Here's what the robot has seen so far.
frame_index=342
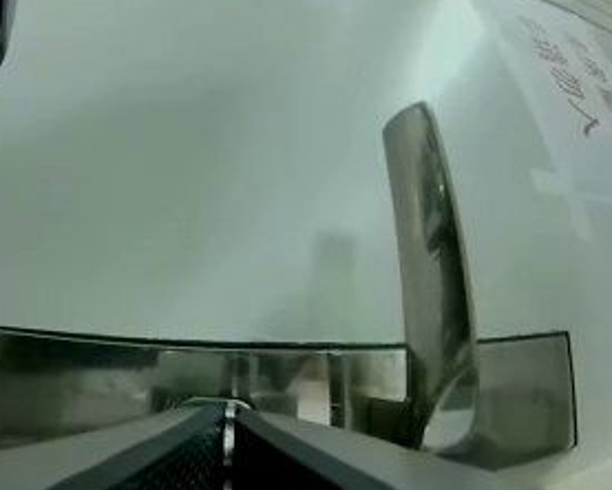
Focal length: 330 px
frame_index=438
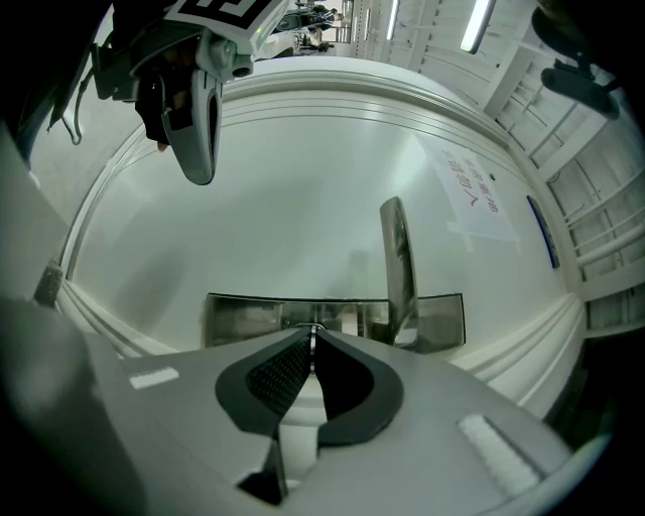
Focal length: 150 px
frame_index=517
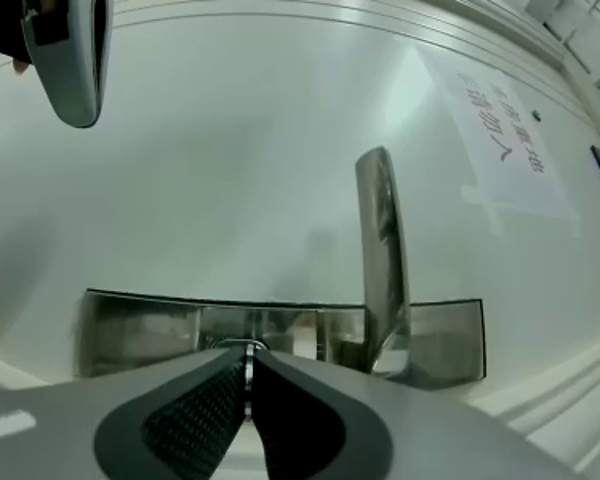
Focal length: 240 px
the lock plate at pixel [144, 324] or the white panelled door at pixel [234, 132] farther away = The white panelled door.
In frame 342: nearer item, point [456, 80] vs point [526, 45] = Point [456, 80].
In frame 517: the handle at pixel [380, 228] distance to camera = 0.125 metres.
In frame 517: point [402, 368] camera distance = 0.107 metres.
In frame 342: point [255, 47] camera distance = 0.227 metres.
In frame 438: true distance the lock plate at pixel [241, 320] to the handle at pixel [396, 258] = 0.164 metres.
